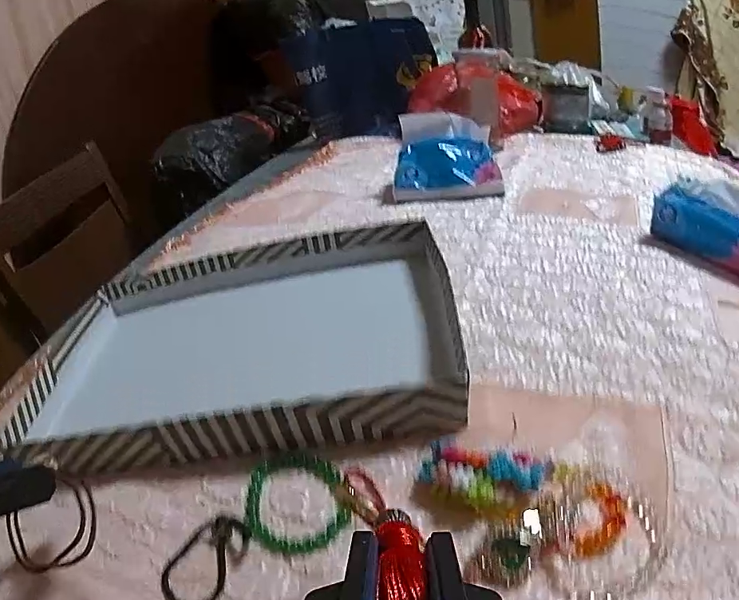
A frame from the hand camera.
Tell me the distance between the camera and the spot at pixel <566, 360>.
Answer:
29.9 centimetres.
Depth to the spot at pixel <487, 412>, please.
Answer:
27.1 centimetres.
The spot at pixel <251, 379> is how far from the spot at pixel <318, 127>?
Answer:
77.3 centimetres.
For the spot at pixel <251, 379> and the spot at pixel <173, 109>, whose distance to the camera is larger?
Answer:
The spot at pixel <173, 109>.
Distance to the spot at pixel <207, 233> exceeds distance to the spot at pixel <108, 498> by how much?
Answer:
37.1 centimetres.
